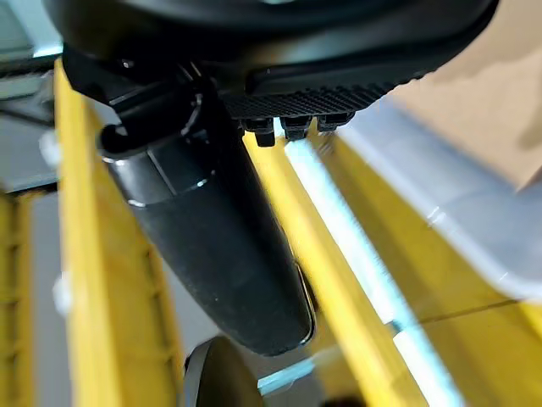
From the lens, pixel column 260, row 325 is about 3 in away.
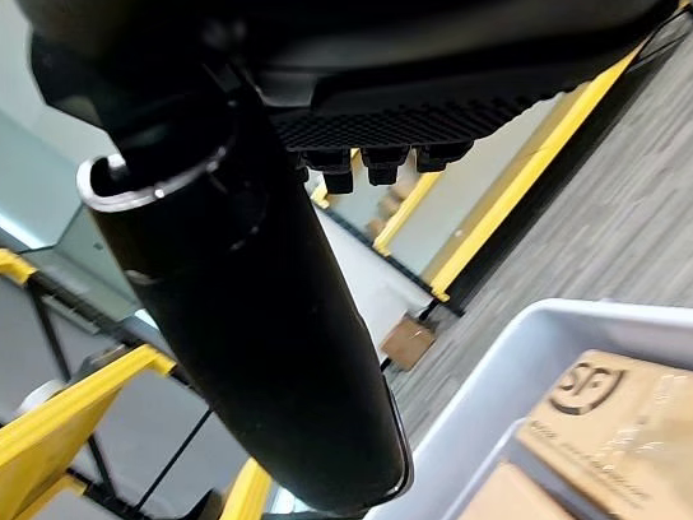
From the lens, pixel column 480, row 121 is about 3 in away.
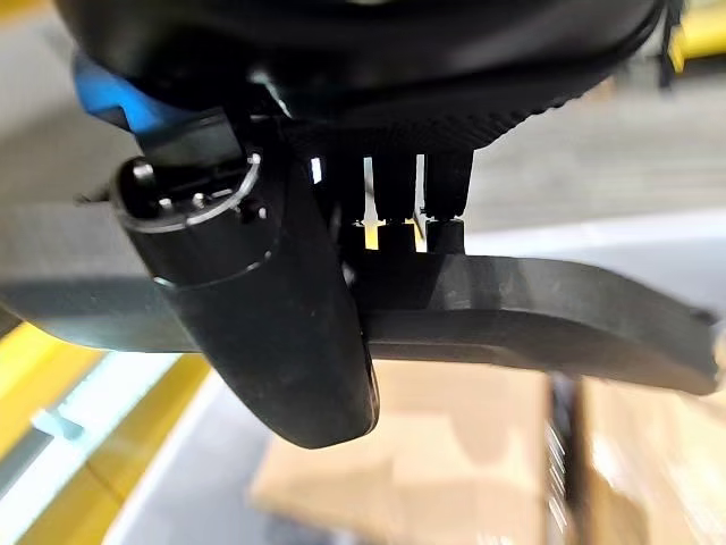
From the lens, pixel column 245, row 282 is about 2 in away.
